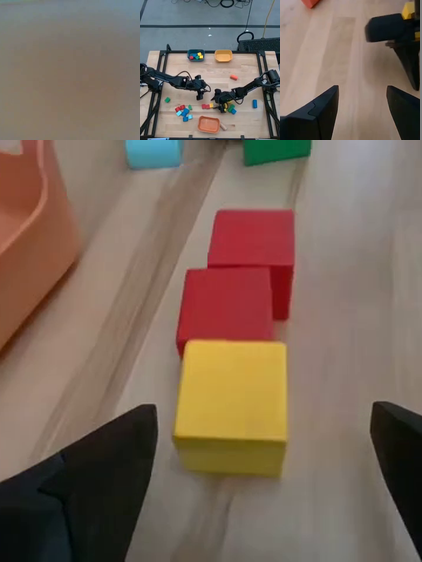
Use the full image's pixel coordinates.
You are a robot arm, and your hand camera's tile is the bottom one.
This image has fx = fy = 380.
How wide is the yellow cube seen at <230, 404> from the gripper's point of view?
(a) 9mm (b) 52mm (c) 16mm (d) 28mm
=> d
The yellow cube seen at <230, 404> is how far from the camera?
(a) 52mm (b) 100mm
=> b
